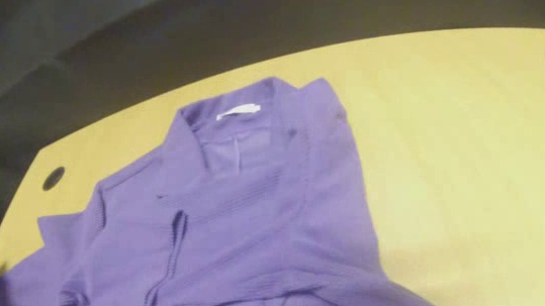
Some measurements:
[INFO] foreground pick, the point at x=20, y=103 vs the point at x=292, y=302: the point at x=292, y=302
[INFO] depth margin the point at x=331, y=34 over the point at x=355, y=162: 21.7 cm
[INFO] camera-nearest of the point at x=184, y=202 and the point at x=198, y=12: the point at x=184, y=202
